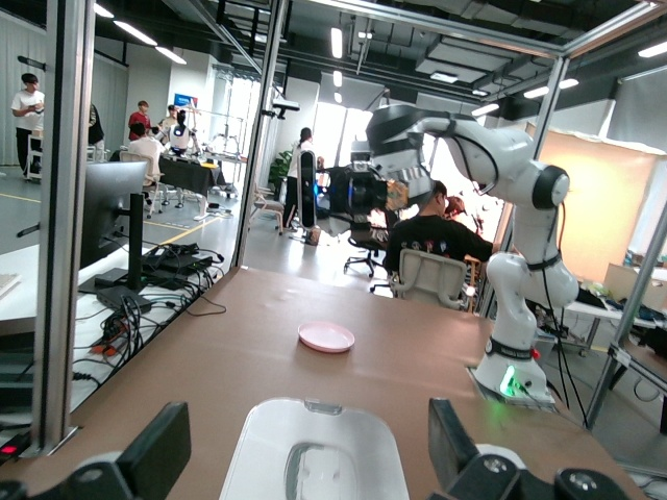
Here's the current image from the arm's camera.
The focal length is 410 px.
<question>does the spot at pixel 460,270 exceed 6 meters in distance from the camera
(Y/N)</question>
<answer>N</answer>
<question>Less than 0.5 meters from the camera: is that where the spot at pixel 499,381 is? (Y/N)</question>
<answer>N</answer>
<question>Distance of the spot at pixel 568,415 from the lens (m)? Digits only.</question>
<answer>1.12</answer>
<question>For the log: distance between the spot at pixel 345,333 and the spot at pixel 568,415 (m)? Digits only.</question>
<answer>0.68</answer>
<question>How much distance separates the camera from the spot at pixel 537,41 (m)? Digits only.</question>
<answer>1.54</answer>
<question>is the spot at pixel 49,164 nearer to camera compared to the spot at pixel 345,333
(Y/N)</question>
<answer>Y</answer>
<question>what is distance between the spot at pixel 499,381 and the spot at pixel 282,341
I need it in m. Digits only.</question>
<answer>0.64</answer>
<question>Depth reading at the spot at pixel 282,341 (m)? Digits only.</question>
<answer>1.22</answer>
